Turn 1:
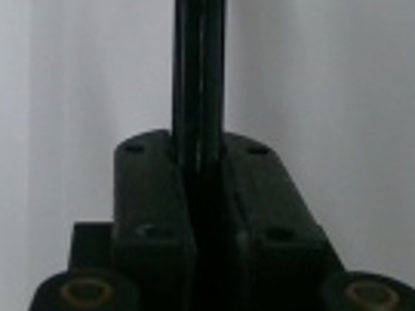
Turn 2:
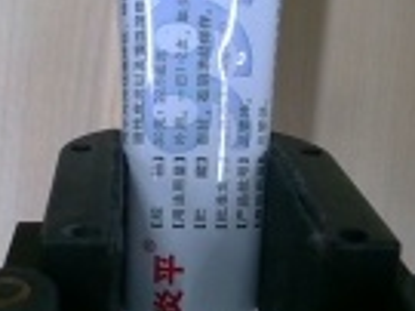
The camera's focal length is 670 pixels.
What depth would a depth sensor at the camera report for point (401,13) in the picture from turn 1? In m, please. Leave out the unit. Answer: 0.167
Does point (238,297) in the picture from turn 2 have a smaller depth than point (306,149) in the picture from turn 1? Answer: Yes.
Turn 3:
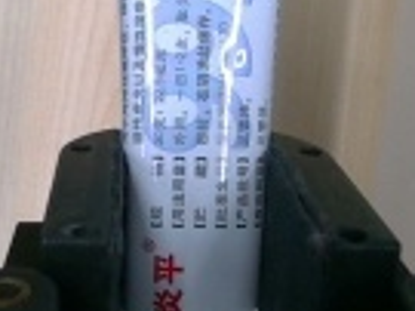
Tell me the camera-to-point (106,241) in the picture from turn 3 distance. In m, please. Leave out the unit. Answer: 0.075
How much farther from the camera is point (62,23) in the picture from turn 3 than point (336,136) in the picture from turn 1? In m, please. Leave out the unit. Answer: 0.059
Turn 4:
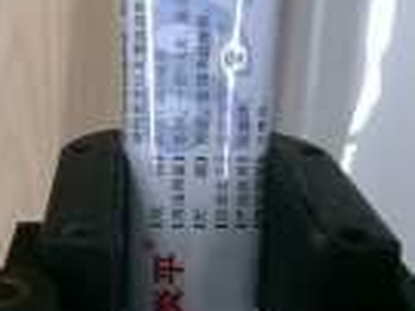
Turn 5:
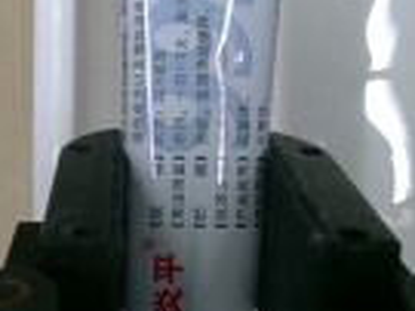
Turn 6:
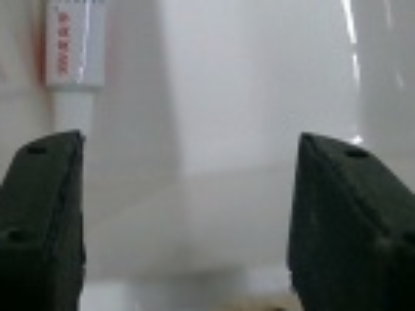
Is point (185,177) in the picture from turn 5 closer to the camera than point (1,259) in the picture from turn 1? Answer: Yes.
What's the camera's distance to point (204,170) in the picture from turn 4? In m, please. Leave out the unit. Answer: 0.092
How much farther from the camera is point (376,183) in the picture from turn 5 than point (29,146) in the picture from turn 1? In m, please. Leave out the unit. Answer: 0.095
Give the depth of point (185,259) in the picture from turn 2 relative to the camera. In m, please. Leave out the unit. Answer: 0.093
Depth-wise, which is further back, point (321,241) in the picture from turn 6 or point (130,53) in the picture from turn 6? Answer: point (130,53) in the picture from turn 6
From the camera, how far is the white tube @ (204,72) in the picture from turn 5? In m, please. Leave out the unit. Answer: 0.088
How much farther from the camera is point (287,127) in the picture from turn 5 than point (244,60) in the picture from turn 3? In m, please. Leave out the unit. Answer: 0.163
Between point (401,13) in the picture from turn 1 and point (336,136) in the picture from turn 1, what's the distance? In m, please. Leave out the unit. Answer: 0.033
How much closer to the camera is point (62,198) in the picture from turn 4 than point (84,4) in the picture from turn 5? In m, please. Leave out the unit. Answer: 0.155
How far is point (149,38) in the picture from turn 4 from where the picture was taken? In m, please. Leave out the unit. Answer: 0.088
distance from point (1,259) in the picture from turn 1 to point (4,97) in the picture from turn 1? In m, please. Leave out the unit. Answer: 0.042
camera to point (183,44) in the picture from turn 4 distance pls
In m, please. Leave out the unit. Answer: 0.088
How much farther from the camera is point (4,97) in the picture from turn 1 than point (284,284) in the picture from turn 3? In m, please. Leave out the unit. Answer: 0.077
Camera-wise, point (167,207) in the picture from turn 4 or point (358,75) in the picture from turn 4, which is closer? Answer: point (167,207) in the picture from turn 4
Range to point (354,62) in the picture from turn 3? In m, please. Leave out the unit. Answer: 0.238
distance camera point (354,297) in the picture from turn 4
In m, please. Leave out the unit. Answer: 0.078
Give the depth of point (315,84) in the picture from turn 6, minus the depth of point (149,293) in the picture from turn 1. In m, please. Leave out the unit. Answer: 0.186
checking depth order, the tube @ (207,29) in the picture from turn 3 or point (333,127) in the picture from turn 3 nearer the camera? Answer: tube @ (207,29) in the picture from turn 3
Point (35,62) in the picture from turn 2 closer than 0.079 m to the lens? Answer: No.
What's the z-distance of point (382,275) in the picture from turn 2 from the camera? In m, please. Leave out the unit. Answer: 0.077
